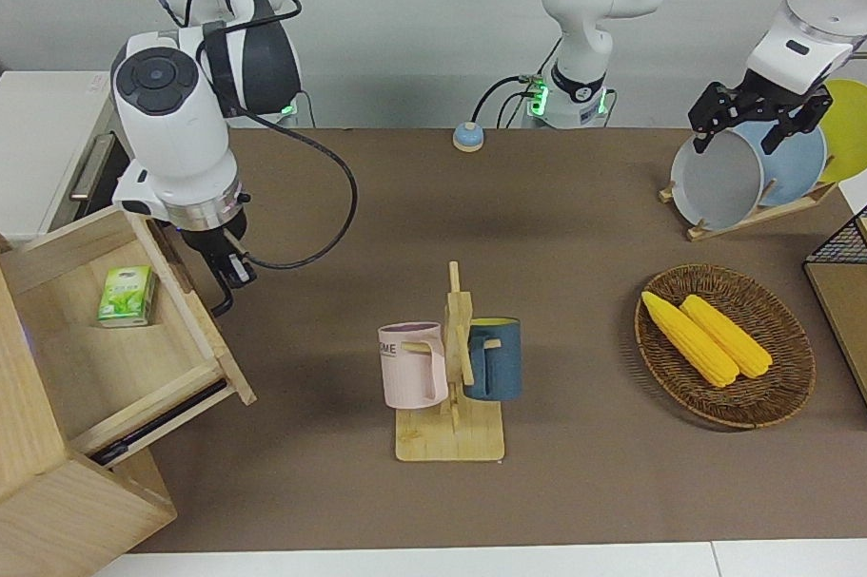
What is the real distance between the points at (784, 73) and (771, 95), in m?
0.08
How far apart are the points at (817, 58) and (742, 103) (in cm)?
11.5
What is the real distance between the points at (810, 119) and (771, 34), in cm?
18.1
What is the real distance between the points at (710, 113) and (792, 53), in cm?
12.7
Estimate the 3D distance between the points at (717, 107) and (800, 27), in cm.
12.7
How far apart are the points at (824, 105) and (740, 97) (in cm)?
10.5
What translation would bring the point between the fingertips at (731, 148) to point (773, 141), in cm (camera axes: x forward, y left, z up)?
-1.9, -4.4, 0.7
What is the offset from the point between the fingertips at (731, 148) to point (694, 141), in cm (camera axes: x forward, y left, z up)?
-1.0, 5.4, 0.8
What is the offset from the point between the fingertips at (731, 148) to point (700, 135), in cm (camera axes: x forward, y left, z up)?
-3.2, 5.6, 1.2
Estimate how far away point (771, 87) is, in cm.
64.9
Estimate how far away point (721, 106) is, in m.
0.69
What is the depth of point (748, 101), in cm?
68.7
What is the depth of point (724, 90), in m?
0.69
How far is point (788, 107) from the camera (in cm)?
69.8
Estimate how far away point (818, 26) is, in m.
0.57
